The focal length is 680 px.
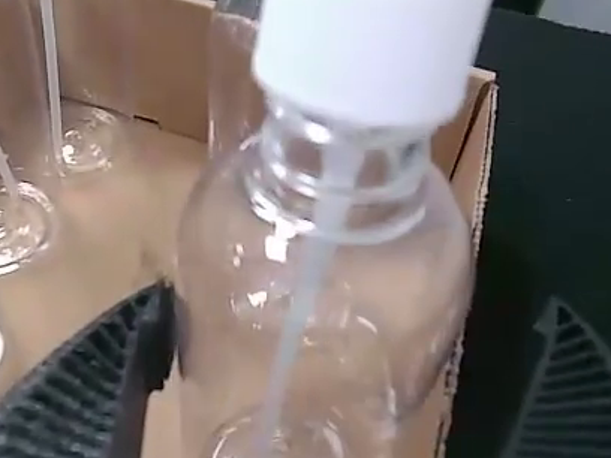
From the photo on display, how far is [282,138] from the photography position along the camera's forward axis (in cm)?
8.6

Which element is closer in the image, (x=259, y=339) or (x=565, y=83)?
(x=259, y=339)

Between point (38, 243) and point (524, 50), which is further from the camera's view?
point (524, 50)

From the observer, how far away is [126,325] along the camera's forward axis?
108 mm

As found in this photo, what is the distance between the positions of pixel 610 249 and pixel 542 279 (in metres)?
0.025

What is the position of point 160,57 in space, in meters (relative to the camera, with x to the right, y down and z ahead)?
(-0.046, -0.055, 0.213)

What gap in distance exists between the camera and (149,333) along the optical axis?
0.108 m

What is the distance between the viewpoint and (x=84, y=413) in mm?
91

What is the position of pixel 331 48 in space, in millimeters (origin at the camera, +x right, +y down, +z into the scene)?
(3, -21, 78)

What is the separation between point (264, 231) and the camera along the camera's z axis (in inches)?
3.61

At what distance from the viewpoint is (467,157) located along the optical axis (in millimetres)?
186

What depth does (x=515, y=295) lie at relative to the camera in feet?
0.635

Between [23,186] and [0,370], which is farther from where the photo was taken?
[23,186]

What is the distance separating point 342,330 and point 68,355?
0.040 m

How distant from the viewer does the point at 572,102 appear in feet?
0.822

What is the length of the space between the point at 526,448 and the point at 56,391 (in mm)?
62

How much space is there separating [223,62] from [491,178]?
0.385 ft

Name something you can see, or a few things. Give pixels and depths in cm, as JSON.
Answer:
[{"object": "bottle", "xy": [325, 289], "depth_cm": 9.6}]
